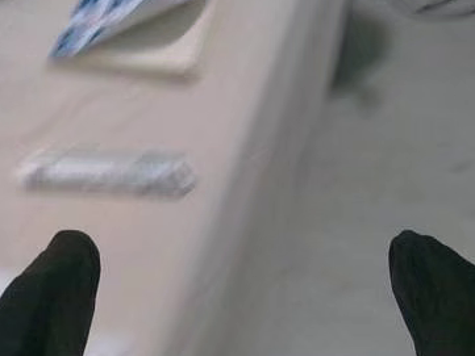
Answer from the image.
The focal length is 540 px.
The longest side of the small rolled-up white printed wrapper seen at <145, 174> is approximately 16.5 centimetres.
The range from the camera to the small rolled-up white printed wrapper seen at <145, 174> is 48.8 centimetres.
